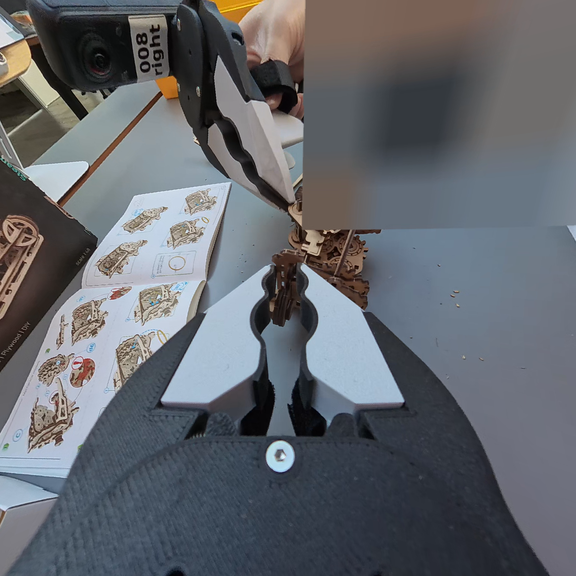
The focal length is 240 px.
- Can you see whether the wooden model seen at (330, 265) or point (226, 268) is farther from the camera?
- Point (226, 268).
- From this vantage point, how far off is the plain grey table seen at (467, 311)? Answer in metres.
- 0.175 m.
- From this vantage point, how far off is the booklet seen at (156, 255)? Answer in metres.
- 0.250 m.
